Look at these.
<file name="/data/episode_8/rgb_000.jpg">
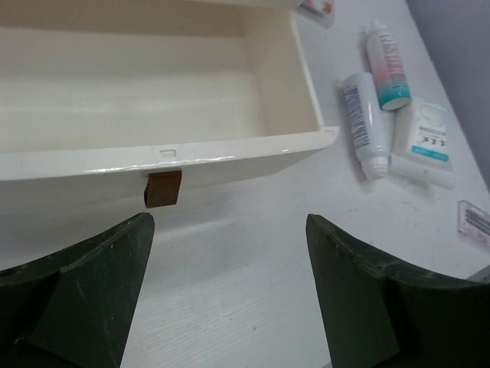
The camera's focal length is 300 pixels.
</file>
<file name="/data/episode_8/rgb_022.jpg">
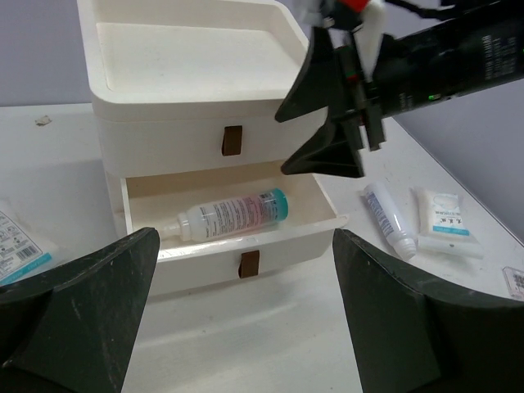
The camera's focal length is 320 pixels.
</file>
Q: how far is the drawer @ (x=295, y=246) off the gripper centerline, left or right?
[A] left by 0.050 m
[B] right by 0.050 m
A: [B] right by 0.050 m
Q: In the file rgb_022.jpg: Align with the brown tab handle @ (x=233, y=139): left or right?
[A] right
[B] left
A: [B] left
